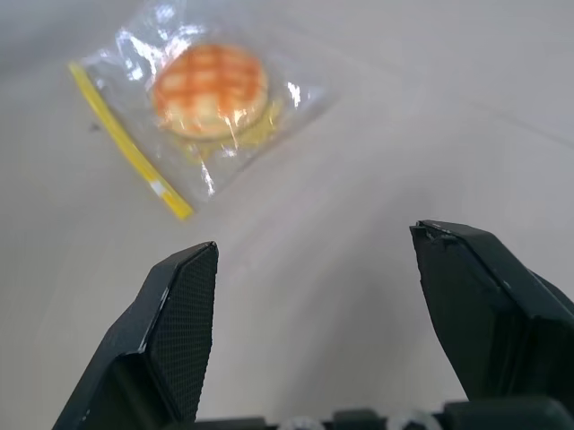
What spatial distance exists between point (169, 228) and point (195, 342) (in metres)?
0.152

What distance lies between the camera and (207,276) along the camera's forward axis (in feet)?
0.299

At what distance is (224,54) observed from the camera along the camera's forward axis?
288 millimetres

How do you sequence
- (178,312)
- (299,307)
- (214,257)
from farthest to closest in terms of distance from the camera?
(299,307)
(214,257)
(178,312)

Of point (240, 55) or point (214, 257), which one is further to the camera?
point (240, 55)

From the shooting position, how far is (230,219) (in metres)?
0.222

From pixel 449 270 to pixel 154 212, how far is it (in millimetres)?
190

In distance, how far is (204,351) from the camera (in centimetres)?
8.2

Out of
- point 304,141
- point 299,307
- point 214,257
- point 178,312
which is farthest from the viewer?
point 304,141

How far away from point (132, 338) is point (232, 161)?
0.641 feet

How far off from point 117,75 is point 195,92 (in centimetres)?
7.2

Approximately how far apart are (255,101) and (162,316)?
8.97 inches

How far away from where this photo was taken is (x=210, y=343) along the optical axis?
8.7 centimetres

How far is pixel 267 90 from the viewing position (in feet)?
0.894

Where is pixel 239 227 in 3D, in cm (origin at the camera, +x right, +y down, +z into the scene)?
(-2.6, 0.7, 21.9)

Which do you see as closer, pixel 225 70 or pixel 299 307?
pixel 299 307

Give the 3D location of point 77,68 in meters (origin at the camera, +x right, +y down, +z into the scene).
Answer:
(-0.170, -0.123, 0.291)

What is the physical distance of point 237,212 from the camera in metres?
0.225

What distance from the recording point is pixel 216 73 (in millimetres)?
279

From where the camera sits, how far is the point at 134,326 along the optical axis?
6.2cm

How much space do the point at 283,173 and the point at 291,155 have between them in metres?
0.016

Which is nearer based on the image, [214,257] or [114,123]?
[214,257]

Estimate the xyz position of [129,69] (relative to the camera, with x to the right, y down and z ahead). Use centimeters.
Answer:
(-12.7, -12.1, 29.0)
